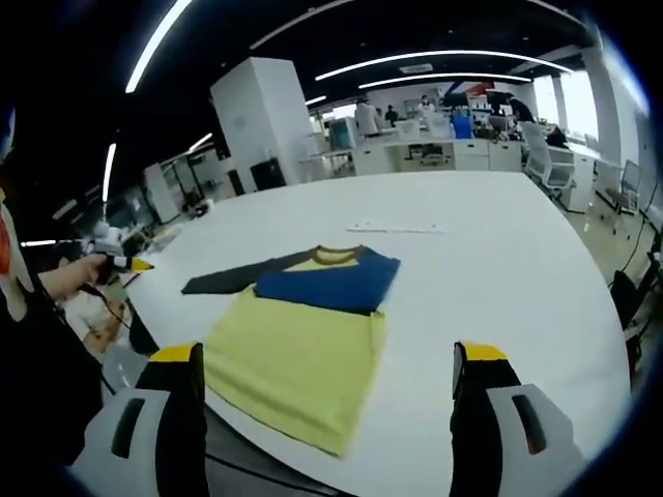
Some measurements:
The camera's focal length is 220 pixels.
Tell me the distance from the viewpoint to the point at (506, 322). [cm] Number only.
24.9
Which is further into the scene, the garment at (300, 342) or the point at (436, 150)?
point at (436, 150)
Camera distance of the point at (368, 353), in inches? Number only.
11.6
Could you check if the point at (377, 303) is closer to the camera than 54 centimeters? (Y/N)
Y
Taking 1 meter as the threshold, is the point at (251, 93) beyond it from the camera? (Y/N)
Y
